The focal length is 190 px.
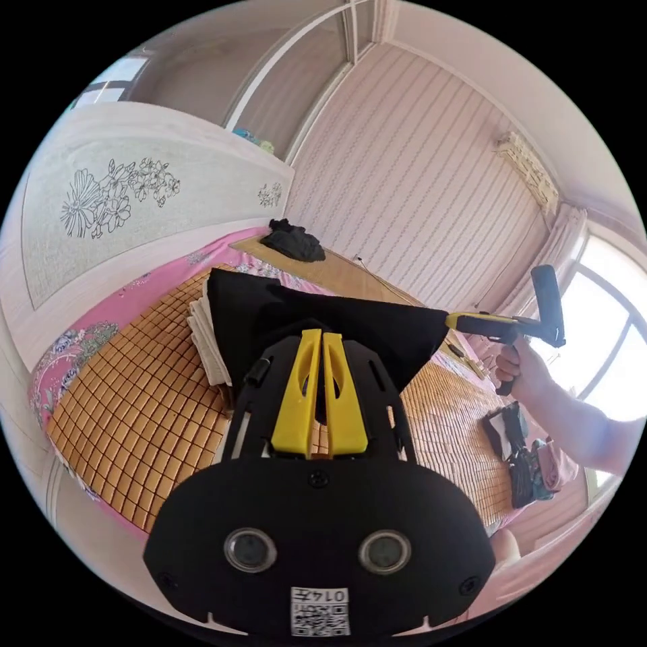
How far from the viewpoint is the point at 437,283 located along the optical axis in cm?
167.0

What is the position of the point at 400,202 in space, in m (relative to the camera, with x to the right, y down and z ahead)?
(0.624, -1.073, 1.318)

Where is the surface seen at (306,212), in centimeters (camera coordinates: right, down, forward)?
(-17.9, -102.1, 146.8)

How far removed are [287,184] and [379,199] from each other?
0.76m

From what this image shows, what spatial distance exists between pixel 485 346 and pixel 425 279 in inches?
38.70

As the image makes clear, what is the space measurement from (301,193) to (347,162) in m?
0.47

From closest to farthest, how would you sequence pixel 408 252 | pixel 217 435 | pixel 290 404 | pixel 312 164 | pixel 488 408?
pixel 290 404 → pixel 217 435 → pixel 488 408 → pixel 312 164 → pixel 408 252

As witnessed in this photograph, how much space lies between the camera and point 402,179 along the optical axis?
1.20 meters

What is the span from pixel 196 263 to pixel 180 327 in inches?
13.43

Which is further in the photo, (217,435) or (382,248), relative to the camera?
(382,248)

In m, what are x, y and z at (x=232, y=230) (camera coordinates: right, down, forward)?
(-0.507, -0.536, 0.866)

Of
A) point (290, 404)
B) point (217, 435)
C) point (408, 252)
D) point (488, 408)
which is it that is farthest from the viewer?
point (408, 252)

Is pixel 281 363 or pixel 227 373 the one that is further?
pixel 227 373

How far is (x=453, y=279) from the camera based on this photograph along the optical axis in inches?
63.49

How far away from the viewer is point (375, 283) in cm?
142.8

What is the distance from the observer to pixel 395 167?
1.15 meters

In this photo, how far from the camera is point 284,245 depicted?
1062 mm

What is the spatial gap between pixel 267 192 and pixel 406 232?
1.18 m

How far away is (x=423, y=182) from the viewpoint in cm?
117.9

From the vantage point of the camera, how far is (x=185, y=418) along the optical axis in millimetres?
266

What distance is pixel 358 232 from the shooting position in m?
1.52

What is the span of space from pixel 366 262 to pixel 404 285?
44.0 cm

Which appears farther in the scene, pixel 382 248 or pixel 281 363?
pixel 382 248
